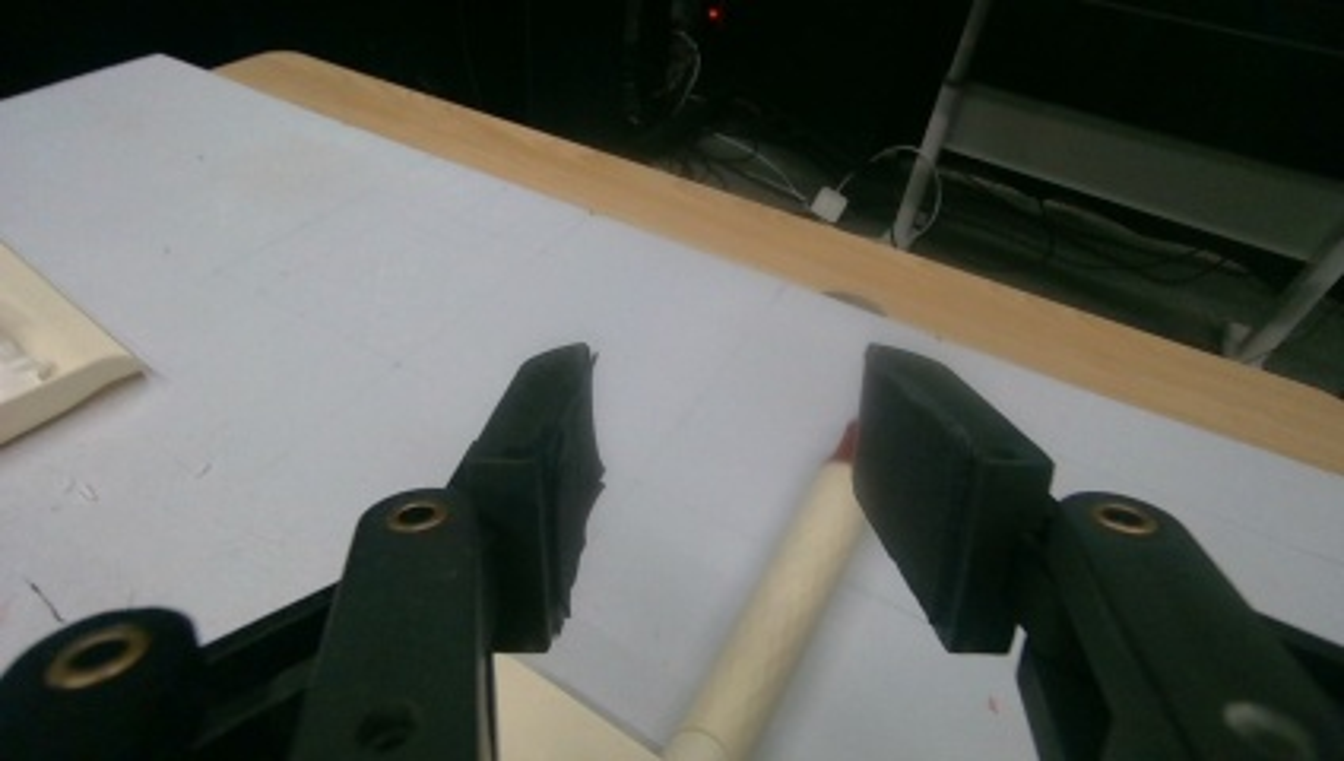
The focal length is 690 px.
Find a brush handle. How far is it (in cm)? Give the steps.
Location: (762, 651)
Endpoints: (749, 606), (807, 638)
Apparent span = sqrt((807 - 749)**2 + (638 - 606)**2) = 66 px
Real span ~ 2.0 cm
Depth = focal length * real span / apparent span = 690 * 2.0 / 66 = 20.9 cm
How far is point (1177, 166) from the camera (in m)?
1.31
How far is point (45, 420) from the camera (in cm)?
25.6
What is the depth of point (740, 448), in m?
0.28
